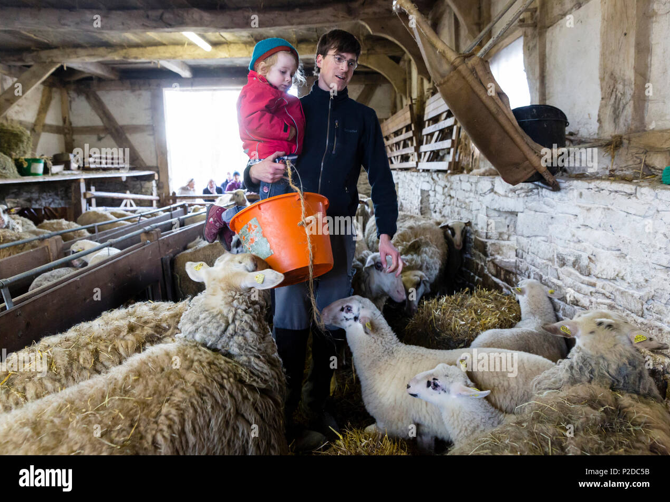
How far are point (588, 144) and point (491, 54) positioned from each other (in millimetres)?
2992

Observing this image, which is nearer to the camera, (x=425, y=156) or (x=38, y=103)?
(x=425, y=156)

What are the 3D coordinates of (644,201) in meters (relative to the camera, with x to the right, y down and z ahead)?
(1.88, -0.30, 2.45)

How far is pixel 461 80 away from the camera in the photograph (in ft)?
9.80

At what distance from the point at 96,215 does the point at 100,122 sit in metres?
7.44

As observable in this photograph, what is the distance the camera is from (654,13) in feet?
8.83

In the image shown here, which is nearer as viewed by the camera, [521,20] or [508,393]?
[508,393]

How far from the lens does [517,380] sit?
7.65 ft

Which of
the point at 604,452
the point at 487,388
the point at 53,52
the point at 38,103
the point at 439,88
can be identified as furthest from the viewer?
the point at 38,103

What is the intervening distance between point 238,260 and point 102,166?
1441 centimetres

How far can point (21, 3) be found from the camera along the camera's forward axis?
7275 millimetres

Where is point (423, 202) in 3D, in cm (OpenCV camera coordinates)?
(175, -96, 796)

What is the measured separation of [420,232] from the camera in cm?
521

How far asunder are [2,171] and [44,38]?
133 inches

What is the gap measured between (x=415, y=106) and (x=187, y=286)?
661 cm

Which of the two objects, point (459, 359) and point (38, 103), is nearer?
point (459, 359)

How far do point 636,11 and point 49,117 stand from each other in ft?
52.1

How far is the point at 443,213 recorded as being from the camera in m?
6.65

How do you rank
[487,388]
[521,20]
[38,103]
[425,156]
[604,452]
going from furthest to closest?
1. [38,103]
2. [425,156]
3. [521,20]
4. [487,388]
5. [604,452]

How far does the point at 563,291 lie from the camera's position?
3326 millimetres

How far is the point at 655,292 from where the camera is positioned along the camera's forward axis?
2.39 m

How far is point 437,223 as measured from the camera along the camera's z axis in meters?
5.72

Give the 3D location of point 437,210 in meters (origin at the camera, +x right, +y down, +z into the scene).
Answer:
(1.79, -0.70, 7.04)
